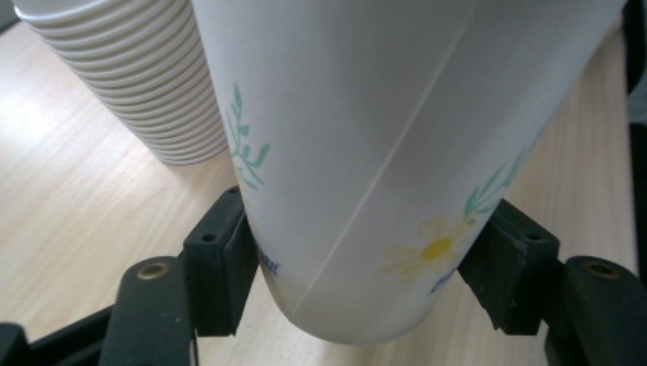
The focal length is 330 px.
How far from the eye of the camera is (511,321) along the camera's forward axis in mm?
74

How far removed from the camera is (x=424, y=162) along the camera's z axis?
0.164 ft

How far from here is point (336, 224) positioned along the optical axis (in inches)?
2.39

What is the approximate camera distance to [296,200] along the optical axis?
0.197 feet

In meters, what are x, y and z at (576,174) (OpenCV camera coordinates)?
(0.126, -0.004, 0.164)

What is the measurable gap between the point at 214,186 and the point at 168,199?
2.9 centimetres

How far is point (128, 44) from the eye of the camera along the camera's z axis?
0.147 m

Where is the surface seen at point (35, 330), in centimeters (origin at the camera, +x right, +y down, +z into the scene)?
(-14.7, 7.5, 16.8)

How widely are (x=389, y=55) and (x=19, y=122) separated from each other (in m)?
0.358

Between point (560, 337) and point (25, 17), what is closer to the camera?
point (560, 337)

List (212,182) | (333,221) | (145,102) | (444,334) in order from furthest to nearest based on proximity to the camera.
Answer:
1. (212,182)
2. (145,102)
3. (444,334)
4. (333,221)

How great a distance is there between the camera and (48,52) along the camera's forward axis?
342mm

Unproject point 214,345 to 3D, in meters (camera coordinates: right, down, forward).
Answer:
(-0.049, 0.073, 0.149)

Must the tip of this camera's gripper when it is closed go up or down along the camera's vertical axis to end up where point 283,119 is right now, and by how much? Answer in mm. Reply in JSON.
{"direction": "up", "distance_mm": 17}

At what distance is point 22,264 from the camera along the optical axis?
0.193 metres

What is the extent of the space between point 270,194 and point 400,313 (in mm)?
43

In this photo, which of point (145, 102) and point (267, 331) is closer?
point (267, 331)

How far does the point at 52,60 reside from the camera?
13.04 inches

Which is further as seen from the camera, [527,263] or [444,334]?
[444,334]

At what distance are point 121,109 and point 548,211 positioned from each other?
8.77 inches

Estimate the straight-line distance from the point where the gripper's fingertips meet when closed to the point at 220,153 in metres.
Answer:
0.129

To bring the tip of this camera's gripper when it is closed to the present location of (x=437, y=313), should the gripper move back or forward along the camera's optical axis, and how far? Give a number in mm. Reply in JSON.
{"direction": "forward", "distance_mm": 26}

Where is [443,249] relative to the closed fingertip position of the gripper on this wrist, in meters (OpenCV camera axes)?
(0.015, 0.006, -0.046)

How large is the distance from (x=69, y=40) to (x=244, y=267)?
0.448 feet

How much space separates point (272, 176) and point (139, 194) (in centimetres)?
18.3

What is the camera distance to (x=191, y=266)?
0.233 feet

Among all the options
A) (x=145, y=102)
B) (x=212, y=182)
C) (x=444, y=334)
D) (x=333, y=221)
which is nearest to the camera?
(x=333, y=221)
